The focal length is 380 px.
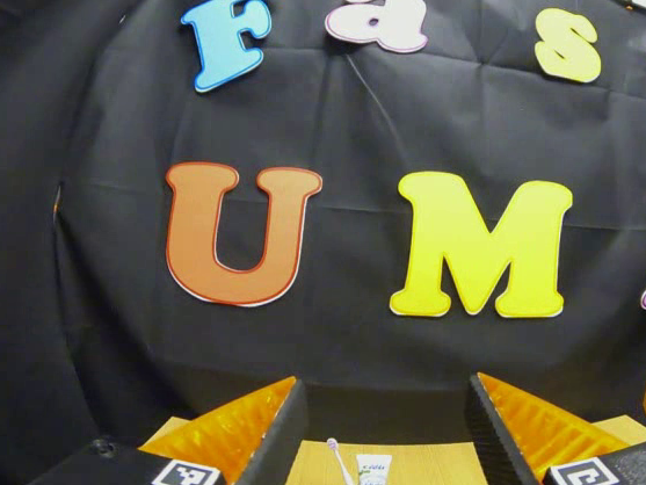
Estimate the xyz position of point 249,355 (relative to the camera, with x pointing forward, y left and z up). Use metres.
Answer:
(0.577, 0.125, -0.208)

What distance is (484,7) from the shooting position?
0.527 meters

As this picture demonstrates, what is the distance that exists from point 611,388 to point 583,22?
0.868 m

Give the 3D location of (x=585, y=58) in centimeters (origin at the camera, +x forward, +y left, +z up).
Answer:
(50.8, -49.4, 41.8)

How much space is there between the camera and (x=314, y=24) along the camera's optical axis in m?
0.567

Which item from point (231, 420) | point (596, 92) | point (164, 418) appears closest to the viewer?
point (231, 420)

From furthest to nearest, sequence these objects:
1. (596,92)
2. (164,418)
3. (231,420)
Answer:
(164,418) → (596,92) → (231,420)

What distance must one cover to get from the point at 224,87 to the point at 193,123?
0.289 feet

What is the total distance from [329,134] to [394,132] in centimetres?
10.2

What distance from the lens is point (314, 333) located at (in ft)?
1.861

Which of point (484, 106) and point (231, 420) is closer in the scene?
point (231, 420)

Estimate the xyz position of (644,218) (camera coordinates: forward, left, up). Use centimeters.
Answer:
(47.7, -56.4, 4.4)

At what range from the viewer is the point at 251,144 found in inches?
22.65

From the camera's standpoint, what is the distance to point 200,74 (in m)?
0.598

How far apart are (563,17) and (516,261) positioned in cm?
58.7

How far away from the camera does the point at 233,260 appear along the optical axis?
0.584 metres

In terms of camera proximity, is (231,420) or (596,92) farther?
(596,92)

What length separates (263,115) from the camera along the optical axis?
57.3 cm

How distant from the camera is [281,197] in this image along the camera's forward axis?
1.855 feet

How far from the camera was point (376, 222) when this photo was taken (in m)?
0.554

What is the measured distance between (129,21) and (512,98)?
2.688 feet

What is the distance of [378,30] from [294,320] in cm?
57.4
